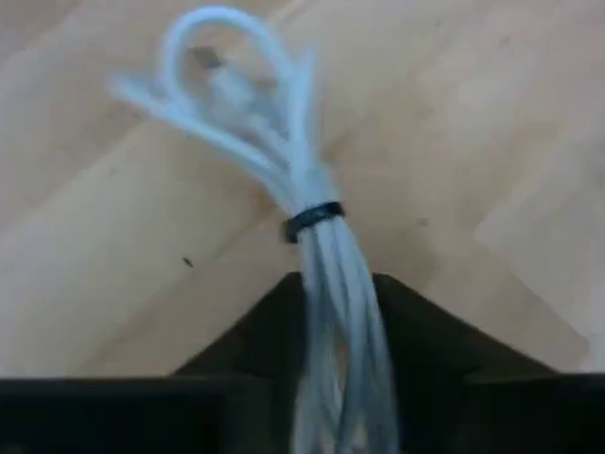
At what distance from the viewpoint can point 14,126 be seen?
11.9 cm

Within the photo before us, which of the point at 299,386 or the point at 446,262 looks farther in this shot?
the point at 446,262

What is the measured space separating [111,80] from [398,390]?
0.117 meters

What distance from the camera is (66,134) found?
0.119 m

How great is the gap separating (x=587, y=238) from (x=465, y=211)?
0.120 feet

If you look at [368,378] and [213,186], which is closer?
[368,378]

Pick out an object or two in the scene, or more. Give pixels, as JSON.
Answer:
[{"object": "dark band", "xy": [314, 217]}]

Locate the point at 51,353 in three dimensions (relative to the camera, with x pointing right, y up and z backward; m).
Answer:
(-0.064, -0.032, -0.105)

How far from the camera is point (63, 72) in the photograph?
4.85 inches

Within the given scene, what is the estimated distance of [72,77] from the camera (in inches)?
4.85

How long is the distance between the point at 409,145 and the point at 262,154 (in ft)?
0.147

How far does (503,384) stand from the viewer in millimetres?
49

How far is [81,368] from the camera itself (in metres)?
0.104

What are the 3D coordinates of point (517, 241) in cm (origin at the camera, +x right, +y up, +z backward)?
(6.2, -0.4, -11.7)

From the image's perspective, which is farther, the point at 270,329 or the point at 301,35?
the point at 301,35

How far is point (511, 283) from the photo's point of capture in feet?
0.373

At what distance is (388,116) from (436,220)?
0.113 ft

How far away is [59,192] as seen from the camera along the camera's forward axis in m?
0.115
